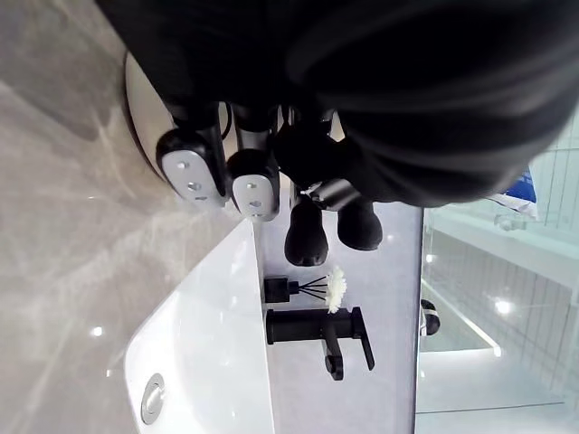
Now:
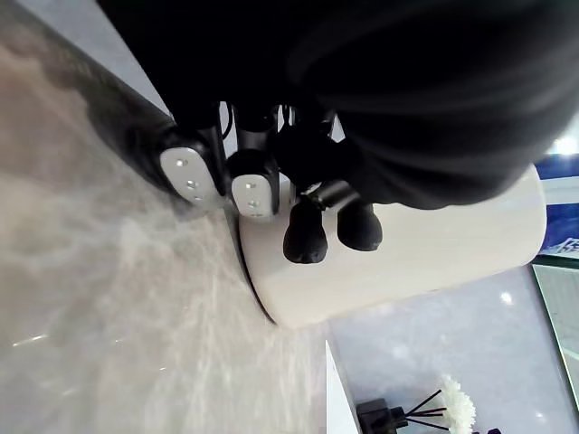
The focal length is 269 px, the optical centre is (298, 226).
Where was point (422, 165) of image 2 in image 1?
on the gripper
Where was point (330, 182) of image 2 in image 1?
on the gripper
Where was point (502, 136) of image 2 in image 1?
on the gripper
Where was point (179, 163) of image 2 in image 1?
on the gripper
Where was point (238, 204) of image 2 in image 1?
on the gripper
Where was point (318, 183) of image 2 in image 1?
on the gripper
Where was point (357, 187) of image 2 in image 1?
on the gripper
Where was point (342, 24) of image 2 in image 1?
on the gripper
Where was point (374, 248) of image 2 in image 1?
on the gripper
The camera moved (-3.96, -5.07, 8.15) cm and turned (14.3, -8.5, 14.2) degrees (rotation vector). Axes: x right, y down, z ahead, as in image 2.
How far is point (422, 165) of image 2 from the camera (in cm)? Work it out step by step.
Match in image 1: it moves with the camera, so can't triangulate
Depth by eye ≈ 5.3 cm
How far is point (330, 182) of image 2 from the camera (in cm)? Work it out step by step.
Match in image 1: it moves with the camera, so can't triangulate
Depth by eye ≈ 8.5 cm
